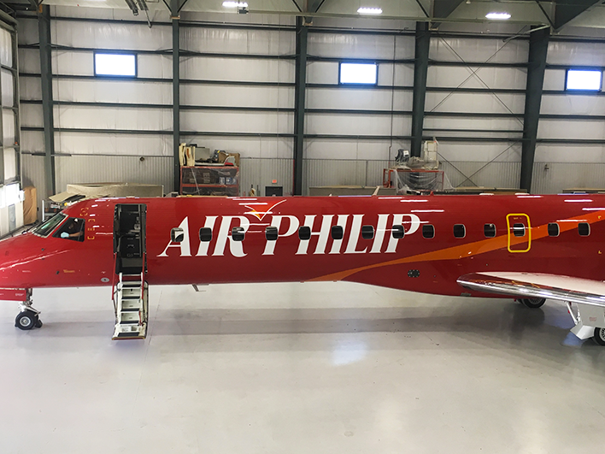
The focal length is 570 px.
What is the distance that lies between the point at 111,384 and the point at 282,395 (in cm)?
278

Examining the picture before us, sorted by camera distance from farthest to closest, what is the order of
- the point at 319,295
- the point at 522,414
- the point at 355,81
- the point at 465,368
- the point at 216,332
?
the point at 355,81 → the point at 319,295 → the point at 216,332 → the point at 465,368 → the point at 522,414

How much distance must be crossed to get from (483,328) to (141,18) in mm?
19699

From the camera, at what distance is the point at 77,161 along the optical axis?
24946 mm

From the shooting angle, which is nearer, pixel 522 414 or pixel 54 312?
pixel 522 414

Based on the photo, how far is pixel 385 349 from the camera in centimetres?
1090

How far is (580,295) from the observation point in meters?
10.2

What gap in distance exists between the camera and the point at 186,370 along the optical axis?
9.75 m

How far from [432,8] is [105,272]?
1865cm

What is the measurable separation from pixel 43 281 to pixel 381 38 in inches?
773

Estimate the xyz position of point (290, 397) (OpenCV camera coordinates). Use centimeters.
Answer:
(-18, 265, 876)

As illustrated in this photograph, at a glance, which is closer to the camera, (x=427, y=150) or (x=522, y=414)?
(x=522, y=414)

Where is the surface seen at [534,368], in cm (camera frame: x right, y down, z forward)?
(413, 251, 1003)

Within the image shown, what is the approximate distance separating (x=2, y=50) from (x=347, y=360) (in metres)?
19.7

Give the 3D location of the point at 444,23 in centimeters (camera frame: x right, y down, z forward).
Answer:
(640, -913, 2581)

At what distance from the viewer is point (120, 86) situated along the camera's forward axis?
81.3ft

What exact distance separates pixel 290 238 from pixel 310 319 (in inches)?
85.2

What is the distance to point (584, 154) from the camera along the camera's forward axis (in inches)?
1095

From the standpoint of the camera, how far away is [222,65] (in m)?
25.3

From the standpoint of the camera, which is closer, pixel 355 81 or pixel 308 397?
pixel 308 397

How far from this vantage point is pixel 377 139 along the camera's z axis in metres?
26.6

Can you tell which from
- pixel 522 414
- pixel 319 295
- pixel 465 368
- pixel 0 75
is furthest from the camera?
pixel 0 75

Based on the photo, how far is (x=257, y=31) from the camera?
2523cm
